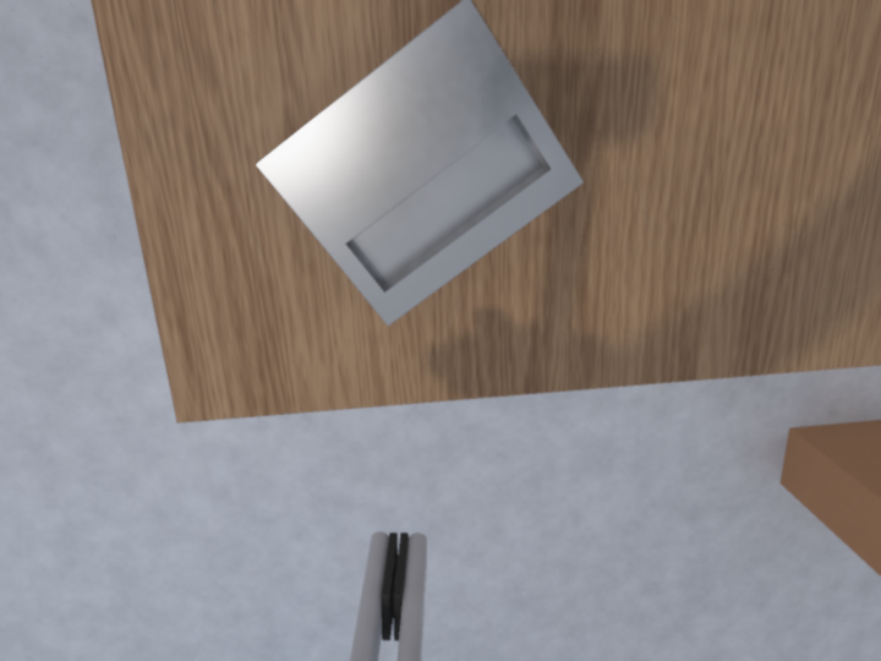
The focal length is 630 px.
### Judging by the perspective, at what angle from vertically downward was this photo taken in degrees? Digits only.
20

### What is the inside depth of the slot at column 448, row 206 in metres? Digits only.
0.018

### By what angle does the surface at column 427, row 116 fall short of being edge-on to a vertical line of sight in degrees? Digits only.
90

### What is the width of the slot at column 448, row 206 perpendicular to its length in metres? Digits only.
0.036

